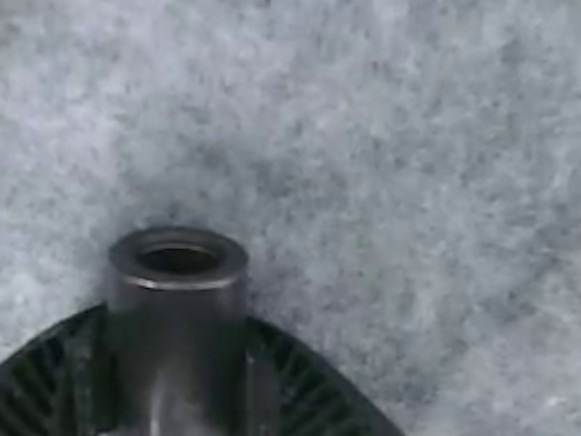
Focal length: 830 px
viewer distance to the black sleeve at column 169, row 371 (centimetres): 10.7
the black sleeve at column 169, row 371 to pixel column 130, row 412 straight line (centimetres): 0.9
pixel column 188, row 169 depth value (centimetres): 11.6
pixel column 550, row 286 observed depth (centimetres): 12.4
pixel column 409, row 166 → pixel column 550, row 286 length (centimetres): 2.8
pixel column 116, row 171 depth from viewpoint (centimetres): 11.5
